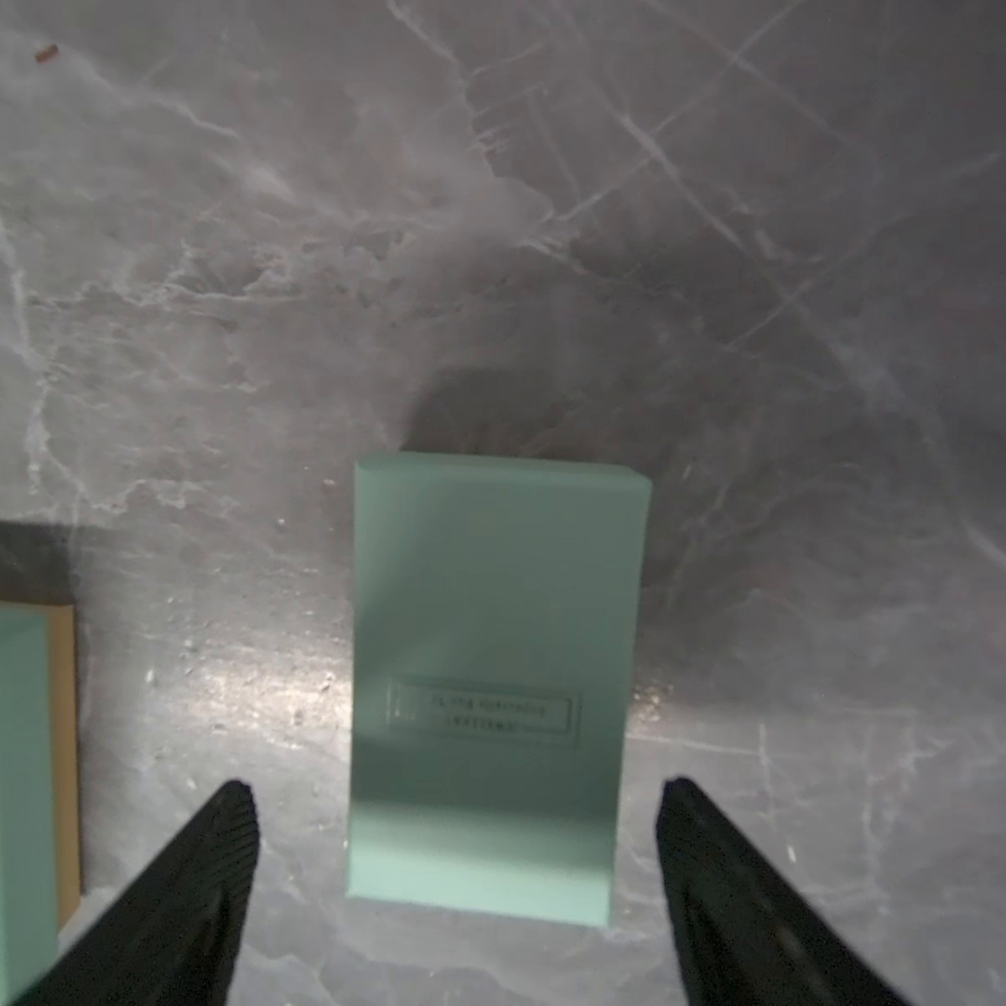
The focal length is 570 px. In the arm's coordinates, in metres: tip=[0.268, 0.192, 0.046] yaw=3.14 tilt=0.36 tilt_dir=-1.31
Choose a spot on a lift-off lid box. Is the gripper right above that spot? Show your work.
Lift-off lid box: pixel (489, 681)
Going straight down, the gripper lands at: (446, 785)
Error right in the image ≈ 0.008 m
Error up in the image ≈ 0.020 m
Image right, in the arm's axes = (cos(yaw), sin(yaw)) = (cos(3.14), sin(3.14)) = (-1.000, 0.002)
Image up, in the arm's axes = (-sin(yaw), cos(yaw)) = (-0.002, -1.000)
Move = error right × image right + error up × image up = 0.008 × (-1.000, 0.002) + 0.020 × (-0.002, -1.000) = (-0.008, -0.020) m
Goal = tip + move = (0.268, 0.192) + (-0.008, -0.020) = (0.260, 0.172) m
Length of the move = √((-0.008)² + (-0.020)²) = 0.022 m
Lined up (within 0.02 m)? 0.022 ≥ 0.02, so no
